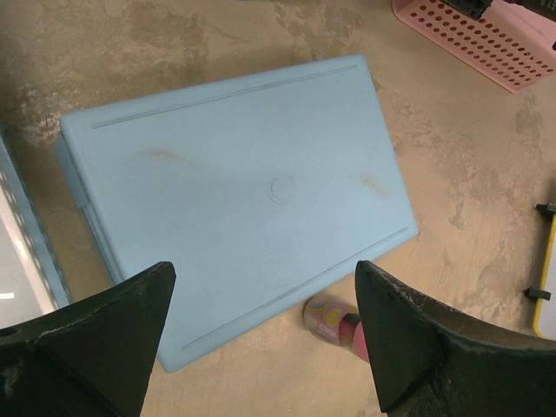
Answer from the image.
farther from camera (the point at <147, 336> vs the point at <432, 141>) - The point at <432, 141>
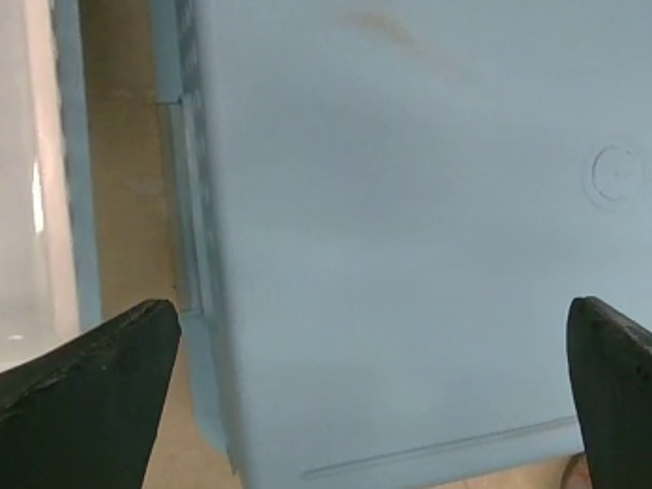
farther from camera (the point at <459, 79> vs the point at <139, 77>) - The point at <139, 77>
